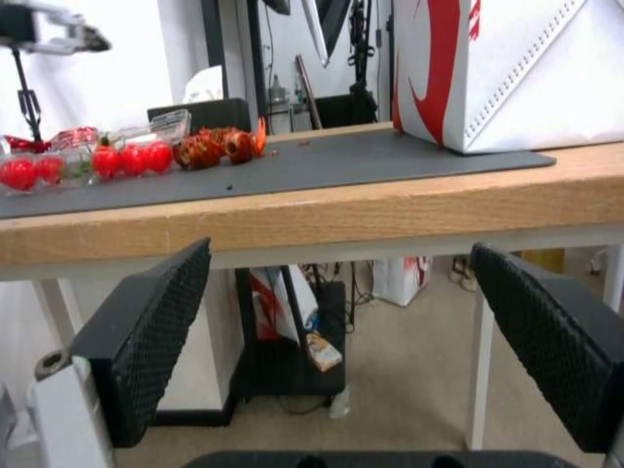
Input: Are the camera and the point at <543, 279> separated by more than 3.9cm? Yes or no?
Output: yes
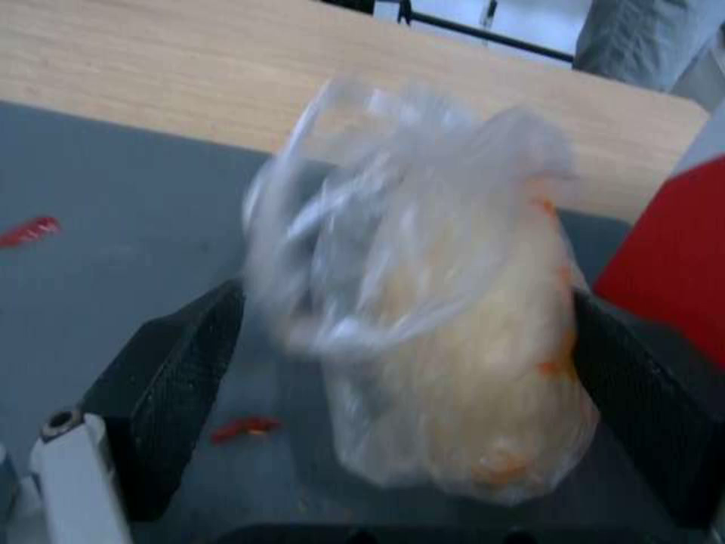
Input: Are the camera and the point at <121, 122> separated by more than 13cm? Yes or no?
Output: yes
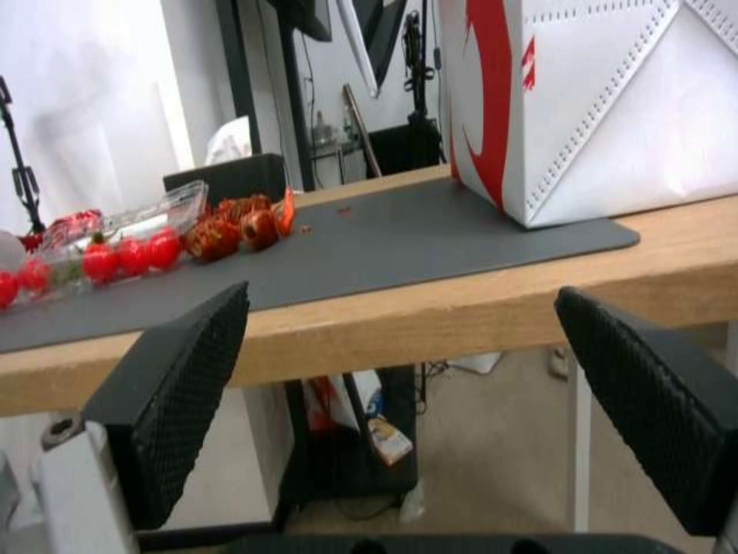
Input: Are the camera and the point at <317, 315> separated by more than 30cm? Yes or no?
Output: no
